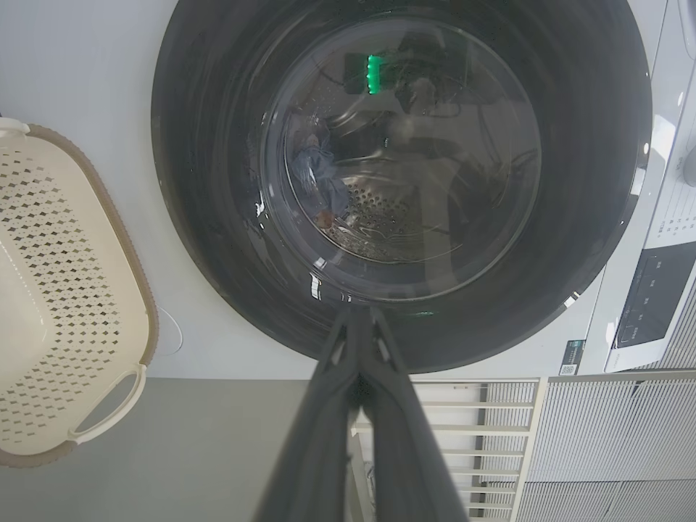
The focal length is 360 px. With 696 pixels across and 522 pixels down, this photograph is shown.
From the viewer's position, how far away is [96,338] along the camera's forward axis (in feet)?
1.514

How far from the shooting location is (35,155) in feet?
1.209

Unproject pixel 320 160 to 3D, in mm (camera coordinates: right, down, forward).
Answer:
(-30, -113, 409)

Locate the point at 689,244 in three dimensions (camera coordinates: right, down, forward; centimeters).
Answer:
(39.6, -2.0, 37.4)

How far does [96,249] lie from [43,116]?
153 millimetres

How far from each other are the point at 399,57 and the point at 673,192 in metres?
0.318

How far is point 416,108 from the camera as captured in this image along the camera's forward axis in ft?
1.207

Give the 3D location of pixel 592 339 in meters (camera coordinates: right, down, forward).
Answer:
(0.324, 0.104, 0.437)

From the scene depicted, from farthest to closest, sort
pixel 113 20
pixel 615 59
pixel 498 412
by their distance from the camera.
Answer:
pixel 498 412, pixel 113 20, pixel 615 59

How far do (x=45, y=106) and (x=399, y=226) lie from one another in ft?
1.345

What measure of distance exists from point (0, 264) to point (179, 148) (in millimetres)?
274

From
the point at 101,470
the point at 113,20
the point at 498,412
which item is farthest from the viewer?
the point at 498,412

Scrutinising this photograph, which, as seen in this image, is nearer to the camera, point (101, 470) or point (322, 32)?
point (322, 32)

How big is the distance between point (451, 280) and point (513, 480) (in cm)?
216.7

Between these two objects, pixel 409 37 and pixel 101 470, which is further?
pixel 101 470

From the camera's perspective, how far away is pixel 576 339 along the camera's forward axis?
441 mm

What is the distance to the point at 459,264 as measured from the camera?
16.28 inches

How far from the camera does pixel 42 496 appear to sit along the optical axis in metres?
0.428

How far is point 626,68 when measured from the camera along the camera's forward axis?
0.273 meters

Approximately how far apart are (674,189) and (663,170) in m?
0.030

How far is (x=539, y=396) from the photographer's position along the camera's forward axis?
61.34 inches

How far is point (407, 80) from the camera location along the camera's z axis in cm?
35.5
